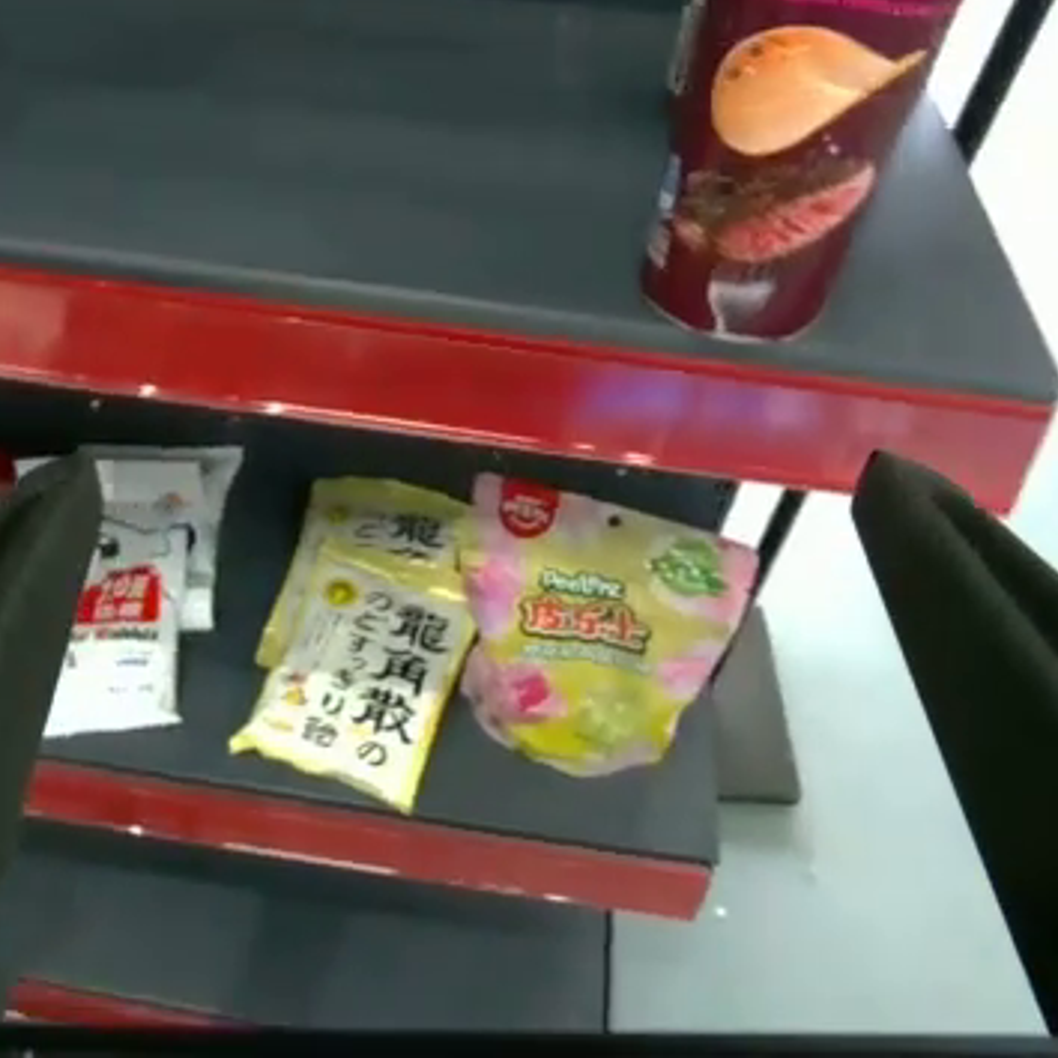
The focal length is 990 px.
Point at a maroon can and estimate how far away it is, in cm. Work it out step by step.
Pixel: (808, 55)
Endpoints: (675, 91), (874, 175)
Span in the image = √((874 − 675)² + (175 − 91)²) = 216 px
Real span ≈ 6.4 cm
Distance from the camera = focal length × real span / span in the image = 990 × 6.4 / 216 = 29.3 cm
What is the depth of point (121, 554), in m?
0.746
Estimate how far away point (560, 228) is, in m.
0.382
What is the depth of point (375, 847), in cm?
68.8
